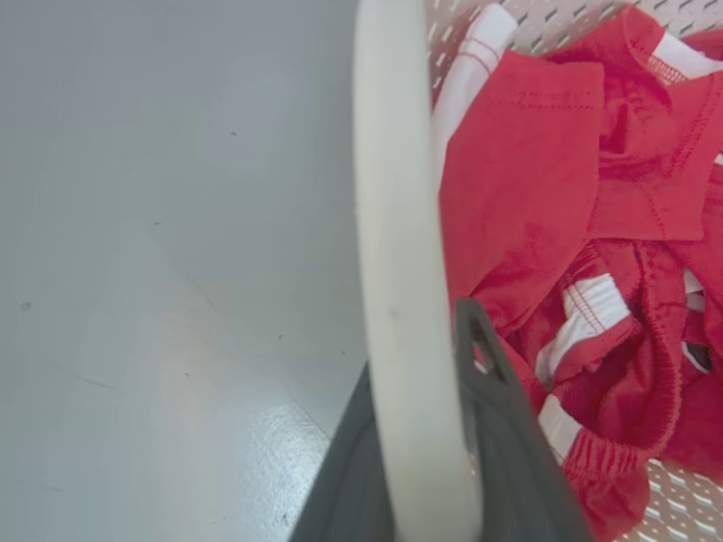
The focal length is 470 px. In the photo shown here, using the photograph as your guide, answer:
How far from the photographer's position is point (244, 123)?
22.8 centimetres

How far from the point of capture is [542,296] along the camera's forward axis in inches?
7.13

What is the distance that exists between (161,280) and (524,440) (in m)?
0.20

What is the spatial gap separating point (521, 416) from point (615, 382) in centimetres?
14.7

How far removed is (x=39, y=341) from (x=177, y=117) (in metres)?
0.12

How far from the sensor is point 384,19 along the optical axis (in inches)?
2.49

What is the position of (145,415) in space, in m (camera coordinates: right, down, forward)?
(-0.097, 0.066, 0.236)

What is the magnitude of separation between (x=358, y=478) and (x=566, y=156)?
14.6 centimetres

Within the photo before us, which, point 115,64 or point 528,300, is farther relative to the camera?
point 115,64

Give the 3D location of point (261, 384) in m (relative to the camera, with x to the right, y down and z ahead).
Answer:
(-0.046, 0.053, 0.236)

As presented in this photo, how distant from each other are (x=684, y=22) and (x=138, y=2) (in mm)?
249

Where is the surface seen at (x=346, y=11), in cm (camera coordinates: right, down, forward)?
(-0.8, -12.7, 22.5)

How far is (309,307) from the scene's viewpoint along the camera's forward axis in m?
0.23

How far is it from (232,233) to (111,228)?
5.2 cm

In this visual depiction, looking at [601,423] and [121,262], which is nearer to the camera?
[601,423]

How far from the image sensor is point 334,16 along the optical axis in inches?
8.85

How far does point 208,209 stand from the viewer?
0.757 feet

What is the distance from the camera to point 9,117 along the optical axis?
8.94 inches

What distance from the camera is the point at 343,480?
0.06m

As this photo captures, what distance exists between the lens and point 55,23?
0.22m
